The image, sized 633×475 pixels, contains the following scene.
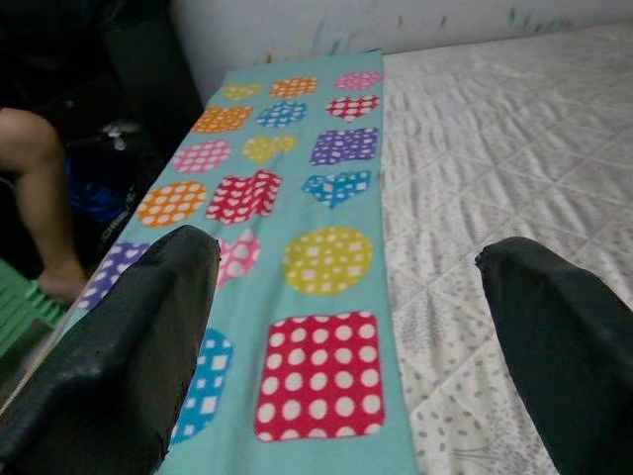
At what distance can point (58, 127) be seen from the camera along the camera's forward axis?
1.034 metres

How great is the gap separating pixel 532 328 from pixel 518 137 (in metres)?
0.771

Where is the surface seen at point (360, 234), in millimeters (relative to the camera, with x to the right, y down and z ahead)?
(68, 0, 606)

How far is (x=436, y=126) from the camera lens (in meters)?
0.825

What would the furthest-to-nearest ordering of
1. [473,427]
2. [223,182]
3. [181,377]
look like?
[223,182]
[473,427]
[181,377]

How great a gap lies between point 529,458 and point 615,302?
374 mm

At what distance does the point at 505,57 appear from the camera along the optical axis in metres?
1.027

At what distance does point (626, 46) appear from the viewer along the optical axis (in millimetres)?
963

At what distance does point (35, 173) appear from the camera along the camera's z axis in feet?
2.975

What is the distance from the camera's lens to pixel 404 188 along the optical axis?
2.238ft

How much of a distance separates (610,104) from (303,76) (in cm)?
73.2

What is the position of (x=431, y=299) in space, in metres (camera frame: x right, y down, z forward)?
(0.146, 0.083, 0.501)

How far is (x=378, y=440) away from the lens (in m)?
0.382

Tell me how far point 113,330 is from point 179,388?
24mm

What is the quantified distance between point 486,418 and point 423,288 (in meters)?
0.171

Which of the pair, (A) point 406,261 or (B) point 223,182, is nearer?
(A) point 406,261

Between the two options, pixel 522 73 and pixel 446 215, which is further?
pixel 522 73

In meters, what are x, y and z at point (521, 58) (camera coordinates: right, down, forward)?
(0.528, -0.449, 1.011)

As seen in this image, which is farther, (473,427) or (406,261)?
(406,261)

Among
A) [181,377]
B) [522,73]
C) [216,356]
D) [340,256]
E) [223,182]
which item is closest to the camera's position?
[181,377]

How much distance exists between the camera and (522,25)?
1.128 meters

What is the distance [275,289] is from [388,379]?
197 mm

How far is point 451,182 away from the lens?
67.3 centimetres
